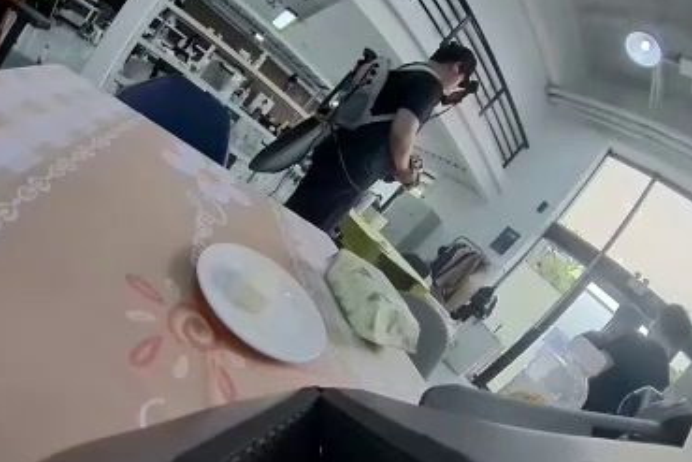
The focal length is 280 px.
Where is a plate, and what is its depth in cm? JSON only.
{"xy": [259, 303], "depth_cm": 26.8}
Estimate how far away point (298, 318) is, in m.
0.298
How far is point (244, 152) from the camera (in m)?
3.039
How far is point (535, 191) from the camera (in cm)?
378.2
